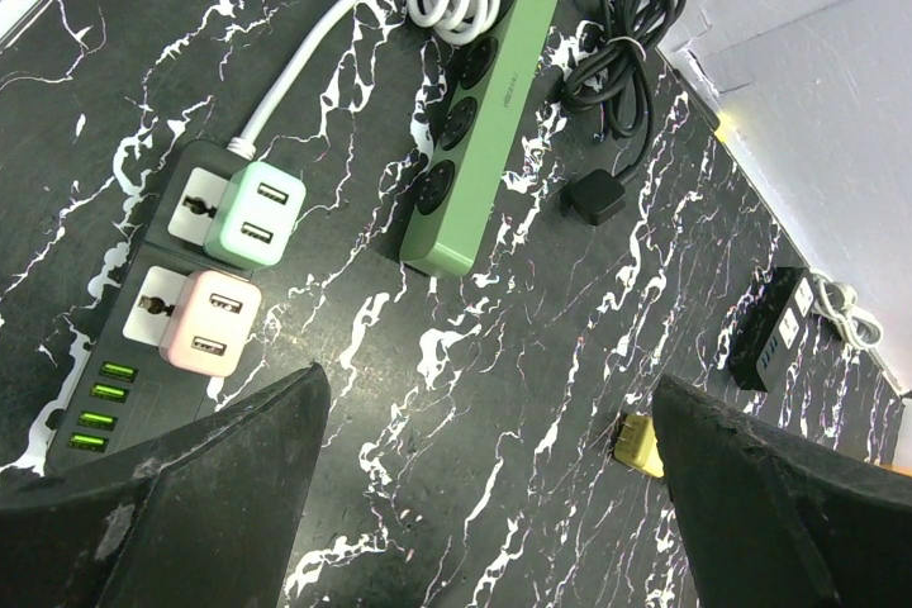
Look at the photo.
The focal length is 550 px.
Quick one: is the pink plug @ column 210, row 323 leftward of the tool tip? yes
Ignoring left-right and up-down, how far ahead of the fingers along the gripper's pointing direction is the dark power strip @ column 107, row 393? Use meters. 0.040 m along the approach axis.
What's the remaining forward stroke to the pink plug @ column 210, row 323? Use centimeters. 5.1 cm from the fingertips.
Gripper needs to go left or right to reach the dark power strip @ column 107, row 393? That's left.
